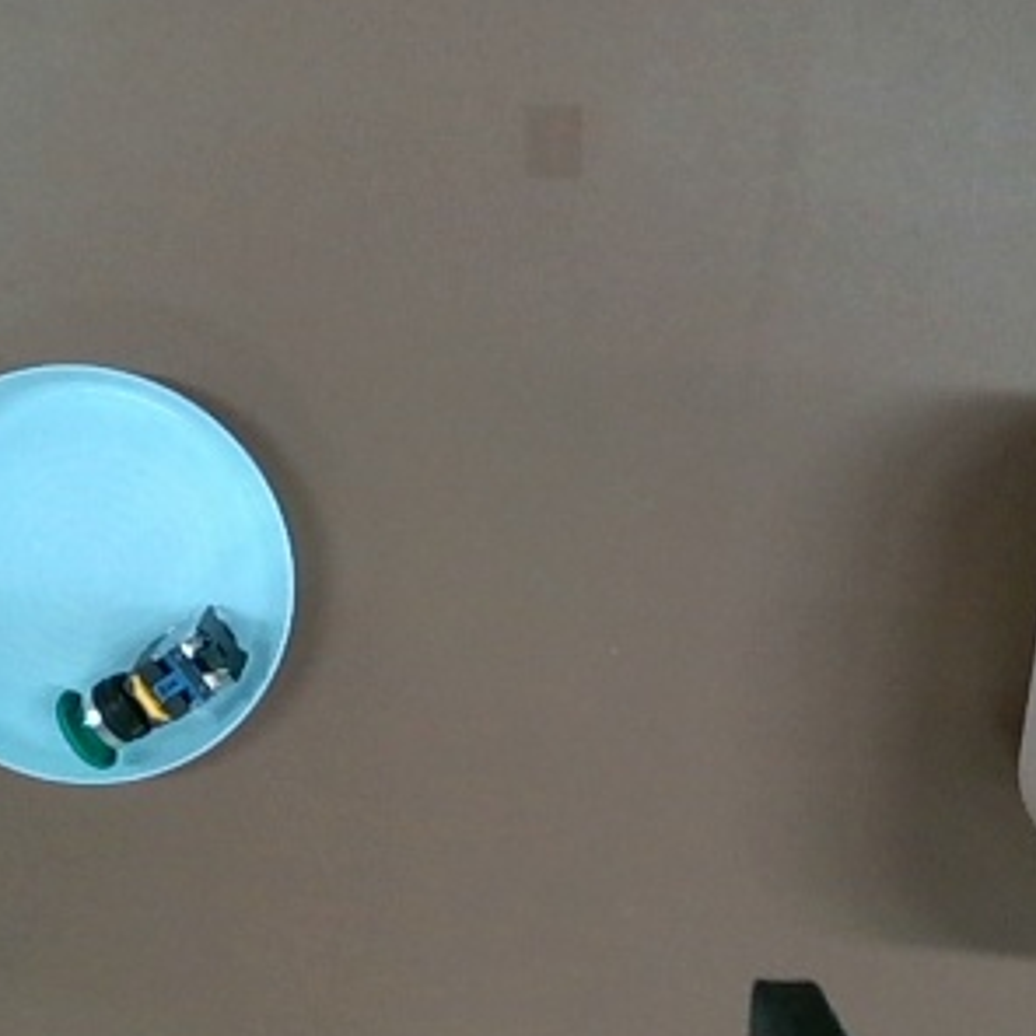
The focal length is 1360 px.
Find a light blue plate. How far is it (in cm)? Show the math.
Pixel: (71, 505)
Endpoints: (80, 369), (80, 782)
Size in the image = 782 - 369 = 413 px
Real size ~ 18.1 cm
Distance from the camera = focal length * real size / size in the image = 1360 * 18.1 / 413 = 59.6 cm
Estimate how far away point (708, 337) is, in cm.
57.2
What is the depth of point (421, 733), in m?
0.606
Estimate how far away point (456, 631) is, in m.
0.598
